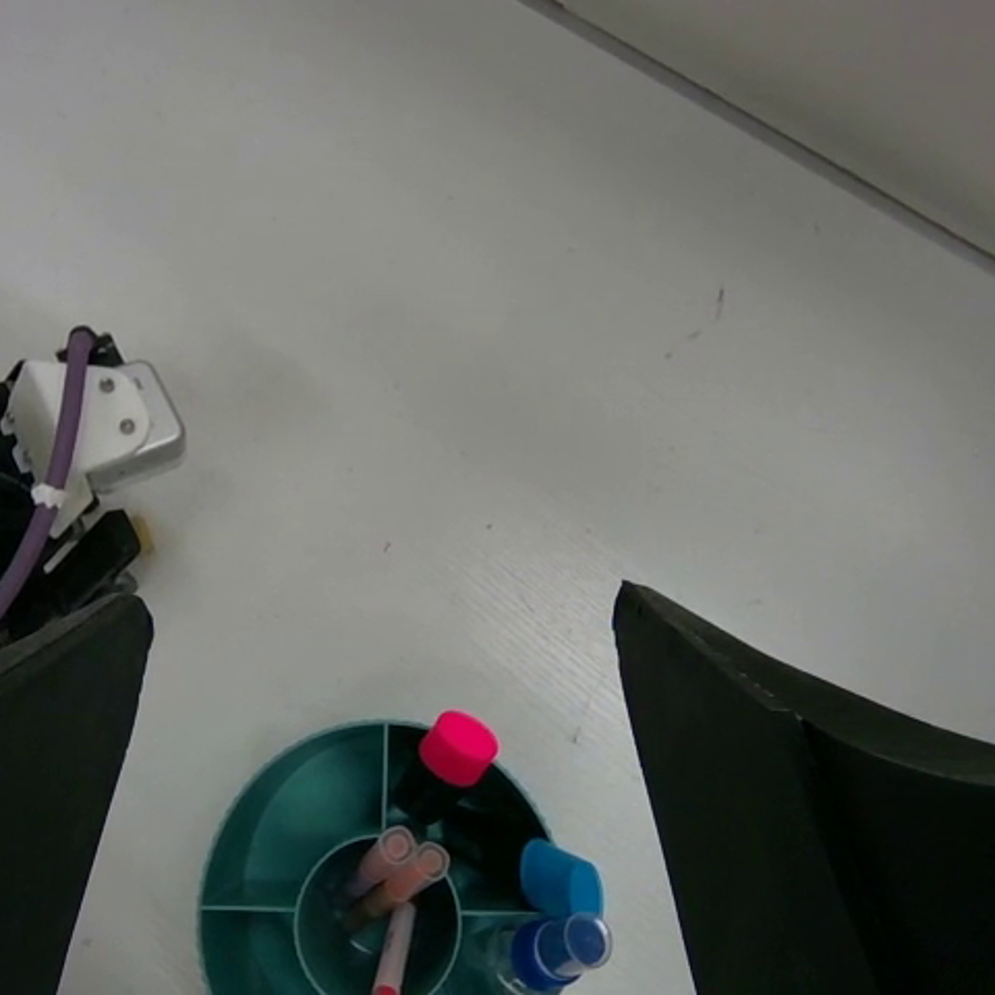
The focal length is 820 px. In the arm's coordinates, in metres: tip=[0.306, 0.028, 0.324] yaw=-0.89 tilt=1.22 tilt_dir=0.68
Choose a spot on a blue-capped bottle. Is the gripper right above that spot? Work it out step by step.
Blue-capped bottle: at (539, 954)
Spot straight below the gripper: (403, 719)
Offset right in the picture: about 0.047 m
Offset up in the picture: about -0.083 m
Picture right, in the arm's axes = (cos(yaw), sin(yaw)) = (cos(-0.89), sin(-0.89)) = (0.629, -0.777)
Picture up, in the arm's axes = (-sin(yaw), cos(yaw)) = (0.777, 0.629)
Move = offset right * picture right + offset up * picture up = 0.047 * (0.629, -0.777) + (-0.083) * (0.777, 0.629) = (-0.035, -0.089) m
Goal = tip + move = (0.306, 0.028) + (-0.035, -0.089) = (0.271, -0.061) m
Length of the move = sqrt((-0.035)^2 + (-0.089)^2) = 0.096 m
Lined up (within 0.02 m)? 0.096 >= 0.02, so no
